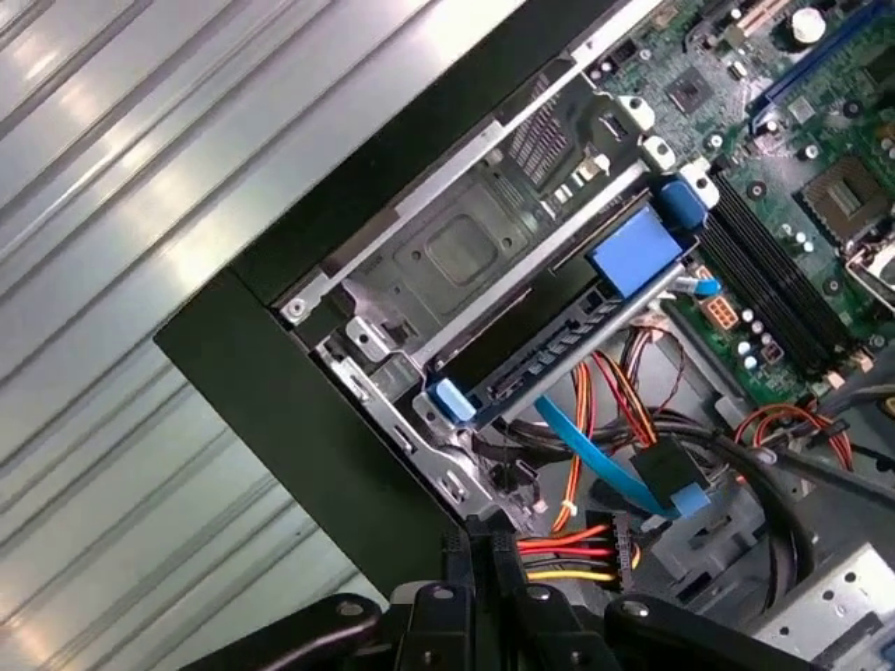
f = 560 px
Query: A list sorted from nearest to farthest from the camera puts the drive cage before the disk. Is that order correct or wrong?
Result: wrong
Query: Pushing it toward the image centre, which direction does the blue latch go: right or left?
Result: left
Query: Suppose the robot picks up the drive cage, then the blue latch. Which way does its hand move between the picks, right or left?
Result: right
